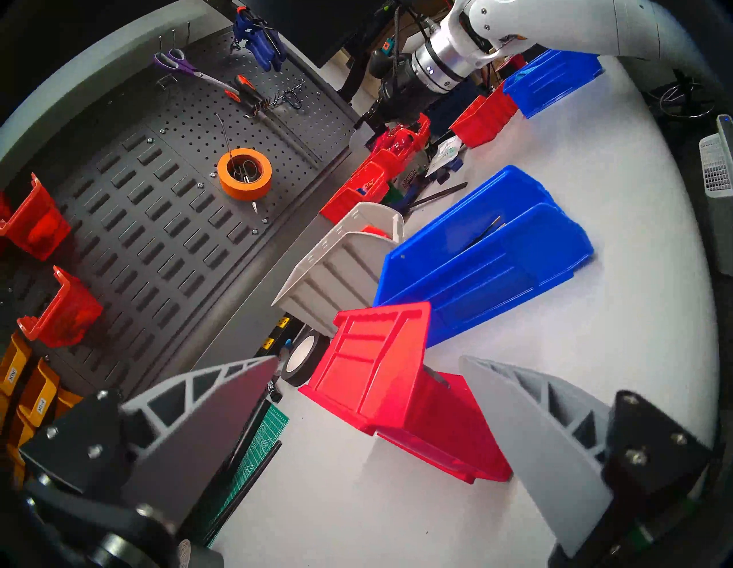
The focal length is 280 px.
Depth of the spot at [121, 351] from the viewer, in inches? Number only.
17.4
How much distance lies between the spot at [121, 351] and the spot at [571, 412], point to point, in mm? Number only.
635
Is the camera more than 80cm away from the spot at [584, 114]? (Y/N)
N.
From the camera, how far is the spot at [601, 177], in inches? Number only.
10.0
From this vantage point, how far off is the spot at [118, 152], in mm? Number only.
475
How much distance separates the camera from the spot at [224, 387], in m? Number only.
0.077
